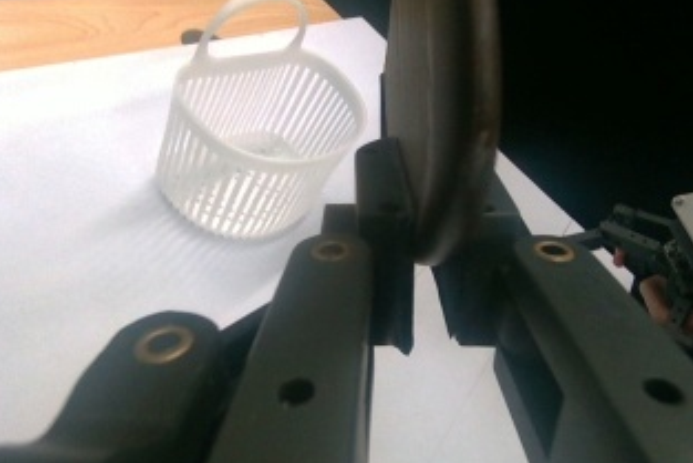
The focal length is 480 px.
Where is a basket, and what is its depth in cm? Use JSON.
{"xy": [266, 118], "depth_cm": 39.6}
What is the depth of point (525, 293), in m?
0.075
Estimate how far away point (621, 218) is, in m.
0.420
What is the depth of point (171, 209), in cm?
33.2
